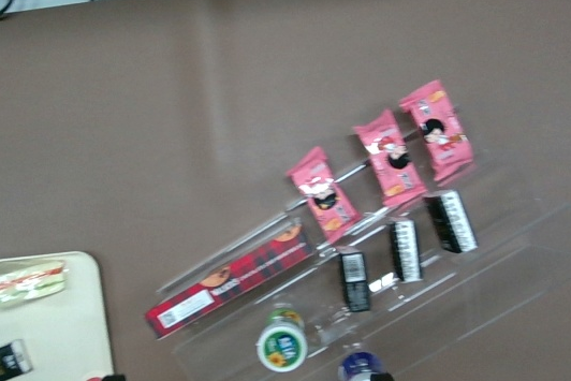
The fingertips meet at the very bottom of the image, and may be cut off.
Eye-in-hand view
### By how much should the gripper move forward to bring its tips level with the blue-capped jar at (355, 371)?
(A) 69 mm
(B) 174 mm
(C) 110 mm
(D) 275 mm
(D)

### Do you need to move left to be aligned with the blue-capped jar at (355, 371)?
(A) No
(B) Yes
(A)

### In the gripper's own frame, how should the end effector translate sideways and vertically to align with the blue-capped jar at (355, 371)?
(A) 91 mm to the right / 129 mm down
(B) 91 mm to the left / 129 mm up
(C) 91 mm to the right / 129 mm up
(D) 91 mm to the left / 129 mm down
(A)

